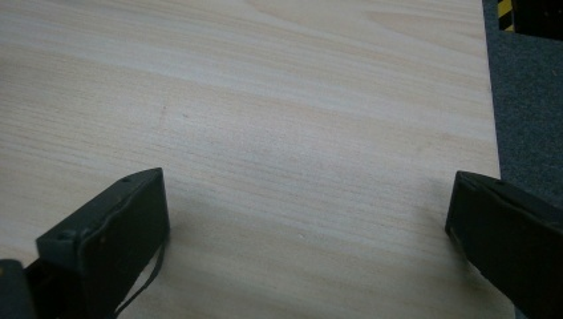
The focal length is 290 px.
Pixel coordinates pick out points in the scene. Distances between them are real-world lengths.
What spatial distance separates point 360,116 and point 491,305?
0.077 metres

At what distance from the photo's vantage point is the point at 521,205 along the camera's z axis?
0.207 feet

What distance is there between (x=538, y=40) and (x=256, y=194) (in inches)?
55.72

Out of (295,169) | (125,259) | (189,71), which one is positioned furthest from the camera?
(189,71)

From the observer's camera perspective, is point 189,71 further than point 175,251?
Yes

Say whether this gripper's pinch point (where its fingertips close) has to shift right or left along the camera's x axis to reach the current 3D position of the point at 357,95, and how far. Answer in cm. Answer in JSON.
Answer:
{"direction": "right", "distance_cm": 2.4}

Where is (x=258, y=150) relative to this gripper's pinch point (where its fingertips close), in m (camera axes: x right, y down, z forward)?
(-0.018, -0.010, 0.000)

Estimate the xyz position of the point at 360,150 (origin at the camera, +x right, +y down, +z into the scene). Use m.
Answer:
(0.031, -0.003, 0.112)

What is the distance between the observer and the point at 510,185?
0.073 meters

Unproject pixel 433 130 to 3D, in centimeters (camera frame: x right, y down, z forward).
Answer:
(6.2, -1.1, 11.7)

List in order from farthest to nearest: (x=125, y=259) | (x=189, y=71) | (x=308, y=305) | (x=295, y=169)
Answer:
1. (x=189, y=71)
2. (x=295, y=169)
3. (x=308, y=305)
4. (x=125, y=259)

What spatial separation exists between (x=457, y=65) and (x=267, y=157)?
3.89 inches

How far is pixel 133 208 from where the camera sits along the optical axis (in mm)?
67

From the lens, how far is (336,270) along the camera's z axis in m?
0.093

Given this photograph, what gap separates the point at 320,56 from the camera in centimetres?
13.4

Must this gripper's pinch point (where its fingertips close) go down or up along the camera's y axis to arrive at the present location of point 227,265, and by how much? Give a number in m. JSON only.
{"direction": "down", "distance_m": 0.028}

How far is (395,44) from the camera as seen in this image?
13.8 cm

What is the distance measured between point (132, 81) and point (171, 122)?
3.1 centimetres

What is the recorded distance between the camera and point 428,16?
5.81 inches

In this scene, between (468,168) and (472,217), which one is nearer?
(472,217)

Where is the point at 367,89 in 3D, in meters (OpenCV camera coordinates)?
(0.038, -0.030, 0.126)

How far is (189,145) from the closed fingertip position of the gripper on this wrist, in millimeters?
46

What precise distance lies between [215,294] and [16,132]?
0.105 meters

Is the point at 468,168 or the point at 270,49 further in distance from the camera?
the point at 270,49

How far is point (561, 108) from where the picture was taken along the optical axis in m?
0.917

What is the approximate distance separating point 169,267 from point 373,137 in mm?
88

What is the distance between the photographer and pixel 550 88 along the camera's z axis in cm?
95.2
